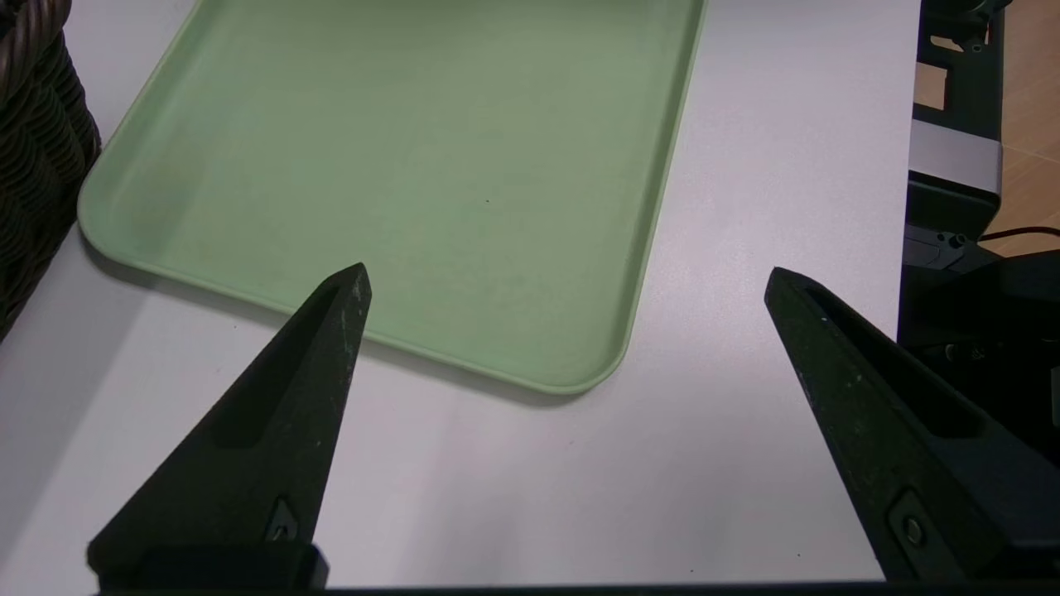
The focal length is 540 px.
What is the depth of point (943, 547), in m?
0.071
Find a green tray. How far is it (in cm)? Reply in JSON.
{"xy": [425, 137], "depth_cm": 28.6}
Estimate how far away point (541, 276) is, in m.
0.268
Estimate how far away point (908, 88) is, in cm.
32.7
